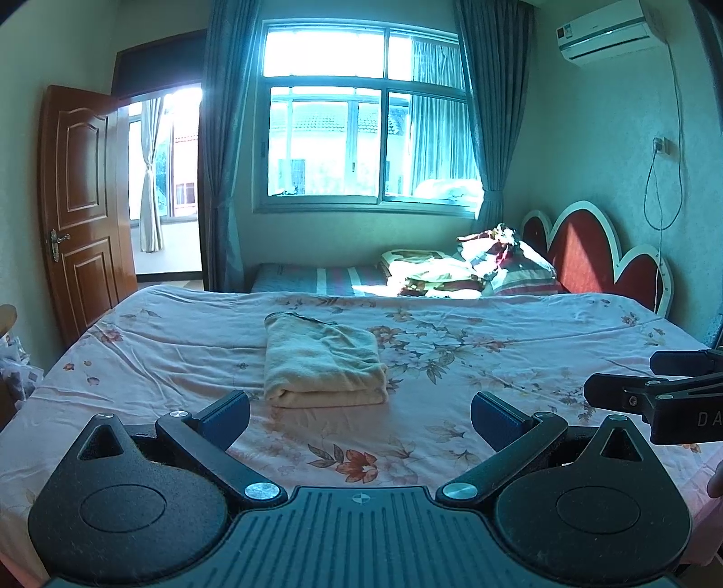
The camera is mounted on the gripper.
<question>Which of the cream terry-cloth garment at column 323, row 362 and the wide bed at column 497, row 362 is the camera farther from?</question>
<answer>the wide bed</answer>
<question>Straight-line distance, the cream terry-cloth garment at column 323, row 362 to the wide bed at column 497, row 362?</question>
<answer>about 0.4 m</answer>
<question>Give me the range from the camera to the surface at column 562, row 269.</question>
<answer>about 2.0 m</answer>
<question>Need the camera-distance difference: the surface at column 263, row 66 minus the surface at column 412, row 445.</question>
<answer>about 1.4 m</answer>
<question>Is the gap between the camera and the surface at column 208, row 282 smaller than 4 m? Return a boolean.</question>
<answer>true</answer>
<question>From where the camera stands, is the surface at column 616, row 328 or the surface at column 409, row 89 closer?</question>
<answer>the surface at column 616, row 328</answer>
<question>The surface at column 551, row 148 is how far from the camera?</question>
<answer>about 2.0 m</answer>
<question>I'm wondering how far the surface at column 208, row 282 is from the surface at column 412, row 445.</question>
<answer>about 2.2 m</answer>
